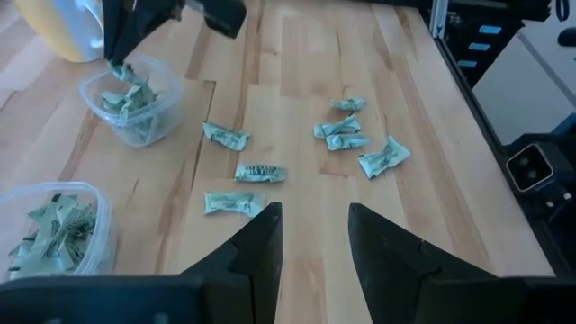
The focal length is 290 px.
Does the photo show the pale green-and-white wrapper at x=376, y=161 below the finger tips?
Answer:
No.
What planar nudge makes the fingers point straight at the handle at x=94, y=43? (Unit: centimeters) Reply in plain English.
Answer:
Needs 25.8 centimetres to the left and 7.5 centimetres up to point at the handle at x=94, y=43.
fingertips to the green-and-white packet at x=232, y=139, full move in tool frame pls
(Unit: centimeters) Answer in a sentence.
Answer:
It's 7.6 centimetres to the left, 2.9 centimetres down and 22.1 centimetres forward.
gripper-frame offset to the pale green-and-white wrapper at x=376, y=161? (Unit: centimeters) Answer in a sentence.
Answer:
It's 8.7 centimetres to the right, 5.4 centimetres down and 21.6 centimetres forward in the gripper's frame.
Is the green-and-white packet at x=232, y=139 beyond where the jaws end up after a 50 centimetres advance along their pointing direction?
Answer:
no
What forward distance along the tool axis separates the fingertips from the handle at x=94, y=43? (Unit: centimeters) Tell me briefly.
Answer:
29.7 centimetres along the approach axis.
